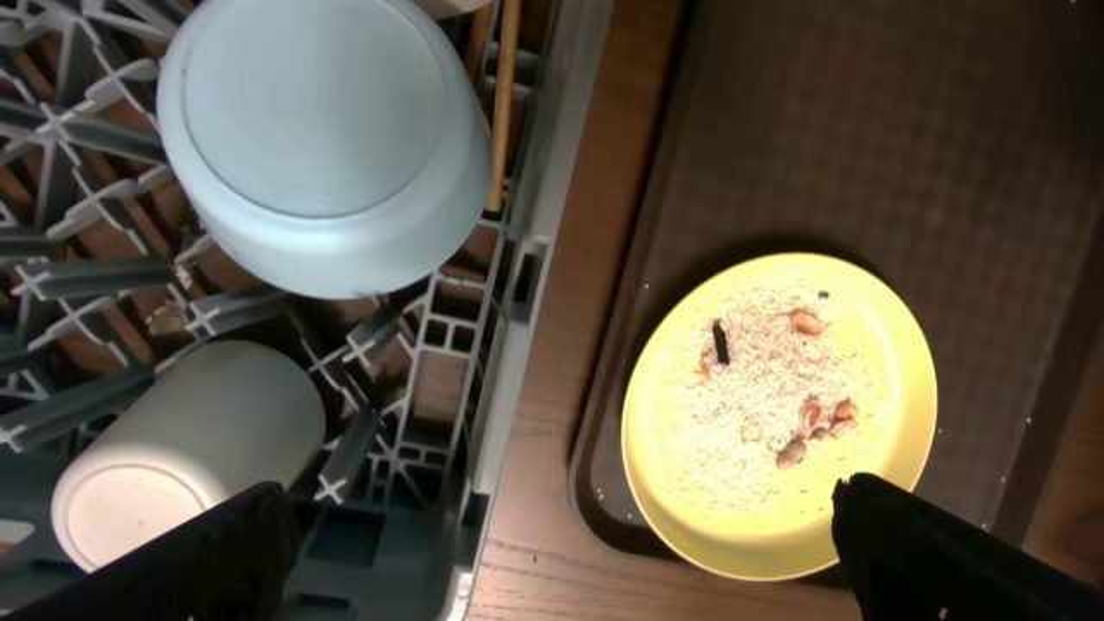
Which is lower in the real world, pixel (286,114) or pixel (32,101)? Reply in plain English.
The one that's lower is pixel (32,101).

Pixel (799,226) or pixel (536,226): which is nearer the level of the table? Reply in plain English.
Of pixel (799,226) and pixel (536,226), pixel (799,226) is lower.

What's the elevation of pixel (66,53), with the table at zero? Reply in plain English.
Relative to the table, the height of pixel (66,53) is 0.6 in.

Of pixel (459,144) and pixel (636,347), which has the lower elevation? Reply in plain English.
The one that's lower is pixel (636,347).

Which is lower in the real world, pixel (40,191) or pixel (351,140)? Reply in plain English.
The one that's lower is pixel (40,191).

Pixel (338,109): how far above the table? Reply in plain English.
Measured up from the table, pixel (338,109) is at 4.0 in.

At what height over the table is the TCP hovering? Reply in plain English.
To bring its tips level with the table, the hand must descend 8.1 in.

